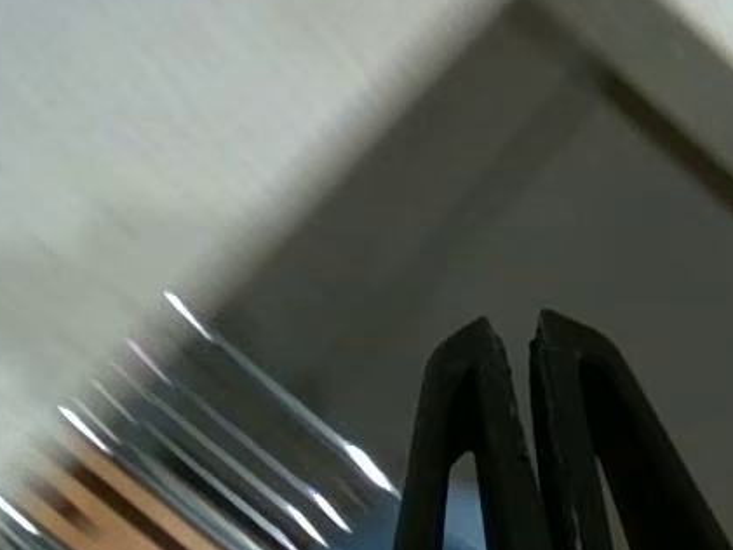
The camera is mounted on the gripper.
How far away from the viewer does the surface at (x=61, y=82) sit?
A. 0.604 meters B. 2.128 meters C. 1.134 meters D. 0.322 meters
D
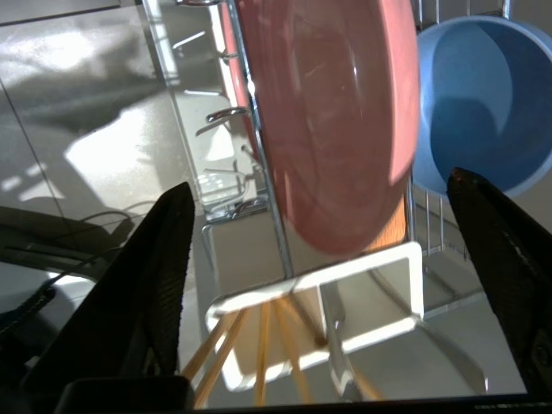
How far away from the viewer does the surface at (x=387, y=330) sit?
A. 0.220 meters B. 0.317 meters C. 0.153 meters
B
